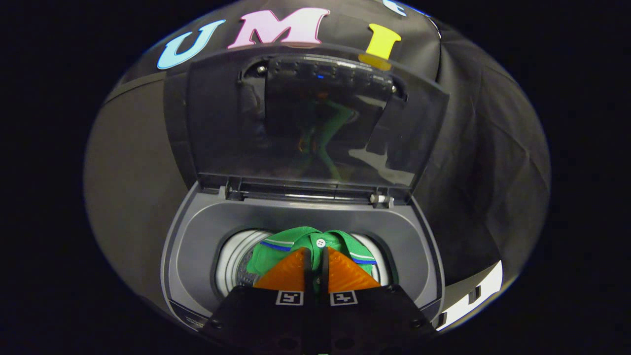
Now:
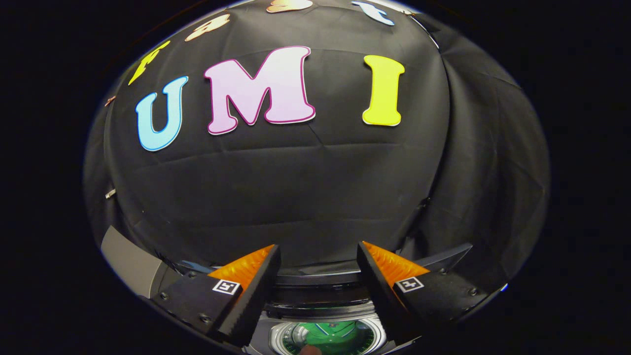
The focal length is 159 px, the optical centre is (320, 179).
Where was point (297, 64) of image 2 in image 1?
[317, 17]
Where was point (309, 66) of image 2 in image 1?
[326, 20]
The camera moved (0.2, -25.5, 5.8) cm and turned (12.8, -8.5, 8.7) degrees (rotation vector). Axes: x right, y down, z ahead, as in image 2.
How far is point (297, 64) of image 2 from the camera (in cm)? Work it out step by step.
Match in image 1: (317, 17)
Lens distortion: too large to triangulate
Depth ≈ 36.1 cm
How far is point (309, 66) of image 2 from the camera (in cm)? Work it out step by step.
Match in image 1: (326, 20)
Lens distortion: too large to triangulate
Depth ≈ 37.0 cm
